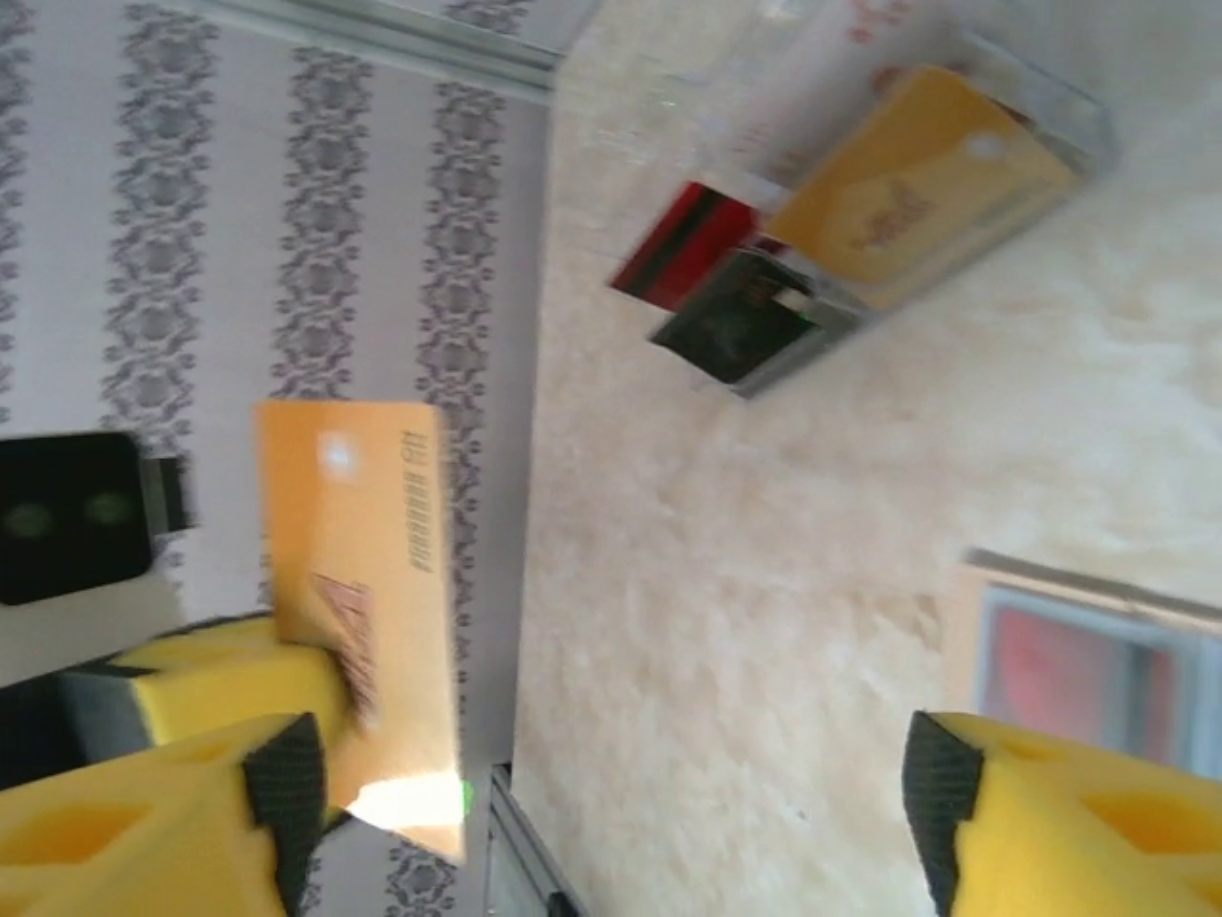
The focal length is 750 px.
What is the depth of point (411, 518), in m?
0.13
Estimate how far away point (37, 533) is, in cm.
18.7
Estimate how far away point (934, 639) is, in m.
0.26
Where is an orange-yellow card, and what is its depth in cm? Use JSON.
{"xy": [354, 472], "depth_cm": 14.2}
